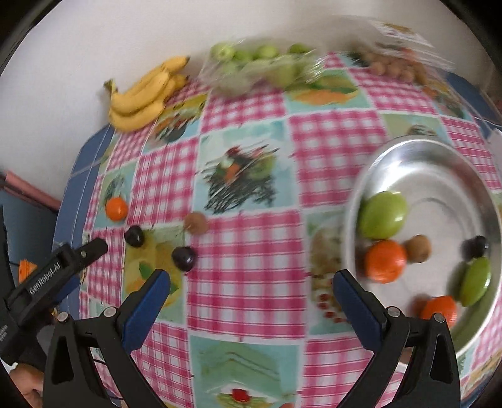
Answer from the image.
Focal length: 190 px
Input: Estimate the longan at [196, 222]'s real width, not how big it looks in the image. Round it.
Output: 1 inch
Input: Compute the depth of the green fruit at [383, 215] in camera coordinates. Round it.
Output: 5 inches
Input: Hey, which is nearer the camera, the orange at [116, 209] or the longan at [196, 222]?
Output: The longan
